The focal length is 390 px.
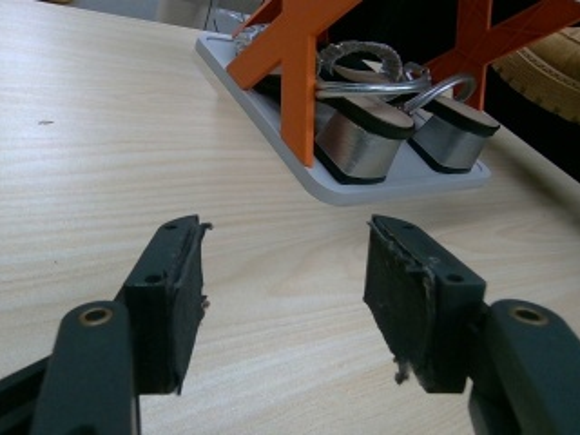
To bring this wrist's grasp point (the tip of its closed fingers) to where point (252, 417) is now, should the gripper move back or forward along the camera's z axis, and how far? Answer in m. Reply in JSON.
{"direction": "forward", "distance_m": 0.048}

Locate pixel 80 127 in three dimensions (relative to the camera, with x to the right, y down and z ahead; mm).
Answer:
(-138, -59, 246)

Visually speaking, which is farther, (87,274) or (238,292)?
(238,292)

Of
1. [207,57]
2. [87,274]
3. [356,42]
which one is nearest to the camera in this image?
[87,274]

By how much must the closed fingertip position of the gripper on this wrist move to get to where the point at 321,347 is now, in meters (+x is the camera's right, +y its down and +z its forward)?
(0.017, 0.058, 0.088)

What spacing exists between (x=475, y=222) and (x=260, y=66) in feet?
0.762

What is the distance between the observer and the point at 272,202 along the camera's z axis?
0.884 feet

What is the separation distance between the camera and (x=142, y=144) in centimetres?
25.9

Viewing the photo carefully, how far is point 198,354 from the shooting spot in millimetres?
171

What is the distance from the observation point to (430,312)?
7.5cm

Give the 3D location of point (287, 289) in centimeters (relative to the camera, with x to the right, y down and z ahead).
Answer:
(-0.2, 4.0, 21.9)

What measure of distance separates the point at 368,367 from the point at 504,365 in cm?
15.2

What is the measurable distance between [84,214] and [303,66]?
0.180m

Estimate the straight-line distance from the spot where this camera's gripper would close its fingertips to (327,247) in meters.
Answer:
0.147

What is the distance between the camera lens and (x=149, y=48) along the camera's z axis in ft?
1.206

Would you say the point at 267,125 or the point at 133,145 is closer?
the point at 133,145

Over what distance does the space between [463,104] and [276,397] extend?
1.160 feet

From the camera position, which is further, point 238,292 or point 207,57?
point 207,57

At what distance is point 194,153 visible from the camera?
0.900 feet

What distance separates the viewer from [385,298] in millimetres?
95

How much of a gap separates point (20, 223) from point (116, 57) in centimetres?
21.1

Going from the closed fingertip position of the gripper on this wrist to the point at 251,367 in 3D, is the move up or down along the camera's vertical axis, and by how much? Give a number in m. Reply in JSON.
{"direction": "down", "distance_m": 0.060}

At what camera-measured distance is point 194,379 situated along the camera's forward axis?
16.3 cm

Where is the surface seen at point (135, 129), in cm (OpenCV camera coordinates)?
(-11.0, -6.2, 26.8)

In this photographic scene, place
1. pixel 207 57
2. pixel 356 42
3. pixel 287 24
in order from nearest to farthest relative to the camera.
pixel 287 24 → pixel 207 57 → pixel 356 42

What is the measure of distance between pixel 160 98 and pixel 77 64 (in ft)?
0.235

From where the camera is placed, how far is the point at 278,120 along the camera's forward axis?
13.02 inches
